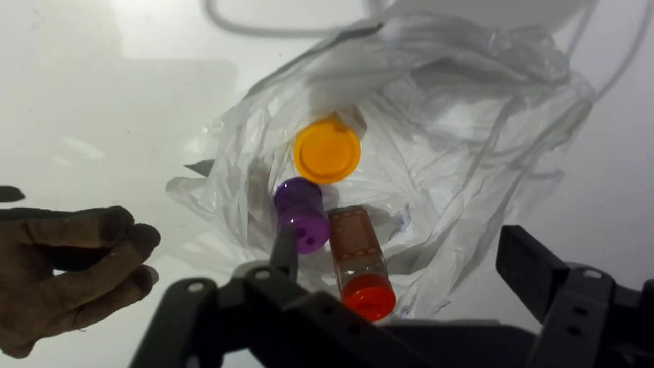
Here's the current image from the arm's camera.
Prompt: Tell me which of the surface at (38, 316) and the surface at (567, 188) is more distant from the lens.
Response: the surface at (567, 188)

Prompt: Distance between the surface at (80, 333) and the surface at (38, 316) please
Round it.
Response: 16 centimetres

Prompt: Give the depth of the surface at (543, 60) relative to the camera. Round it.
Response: 25 centimetres

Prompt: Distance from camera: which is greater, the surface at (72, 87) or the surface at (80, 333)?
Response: the surface at (80, 333)

